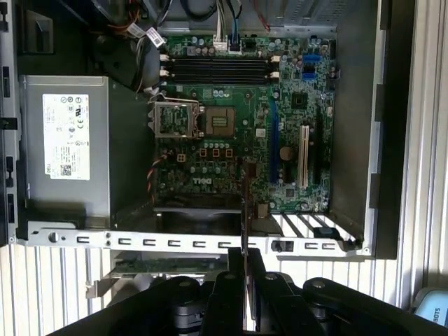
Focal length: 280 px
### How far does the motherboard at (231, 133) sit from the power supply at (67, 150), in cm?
Somewhere around 20.7 cm.

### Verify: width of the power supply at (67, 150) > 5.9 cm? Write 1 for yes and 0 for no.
1

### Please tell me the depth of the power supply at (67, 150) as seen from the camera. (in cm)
About 25.3 cm from the camera.

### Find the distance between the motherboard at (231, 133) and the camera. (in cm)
I'd estimate 38.7 cm.

